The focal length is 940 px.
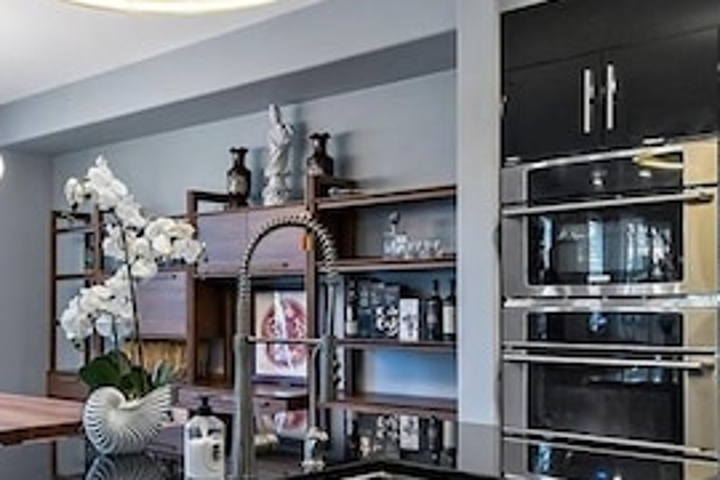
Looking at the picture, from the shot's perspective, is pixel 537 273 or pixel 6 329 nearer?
pixel 537 273

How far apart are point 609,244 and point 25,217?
16.0ft

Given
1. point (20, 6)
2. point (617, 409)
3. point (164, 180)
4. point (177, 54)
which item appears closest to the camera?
point (617, 409)

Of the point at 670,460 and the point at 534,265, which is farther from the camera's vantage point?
the point at 534,265

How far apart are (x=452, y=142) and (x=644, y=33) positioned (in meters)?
1.41

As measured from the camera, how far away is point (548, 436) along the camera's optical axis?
3.81m

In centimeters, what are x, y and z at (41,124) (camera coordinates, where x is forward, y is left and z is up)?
(647, 227, 84)

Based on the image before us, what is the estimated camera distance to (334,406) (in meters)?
4.85

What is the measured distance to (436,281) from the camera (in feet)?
16.7

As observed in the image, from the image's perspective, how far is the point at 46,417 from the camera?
12.4 feet

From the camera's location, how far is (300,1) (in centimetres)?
480

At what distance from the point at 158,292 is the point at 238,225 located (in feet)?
2.81

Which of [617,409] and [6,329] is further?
[6,329]

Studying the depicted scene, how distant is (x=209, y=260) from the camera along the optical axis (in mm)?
5626

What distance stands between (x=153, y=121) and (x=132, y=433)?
4.23 metres

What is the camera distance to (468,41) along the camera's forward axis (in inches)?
167

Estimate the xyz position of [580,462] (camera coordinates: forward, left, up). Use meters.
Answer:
(2.28, -0.49, -0.51)

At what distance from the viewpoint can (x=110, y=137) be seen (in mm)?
6671

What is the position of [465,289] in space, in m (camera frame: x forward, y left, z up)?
(4.19, -0.43, -0.22)

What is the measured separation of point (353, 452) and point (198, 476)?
1.65 feet

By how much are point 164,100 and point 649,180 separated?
299 centimetres

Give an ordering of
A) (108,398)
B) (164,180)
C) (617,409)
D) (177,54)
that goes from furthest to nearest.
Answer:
(164,180), (177,54), (617,409), (108,398)

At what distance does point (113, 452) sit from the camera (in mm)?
2203
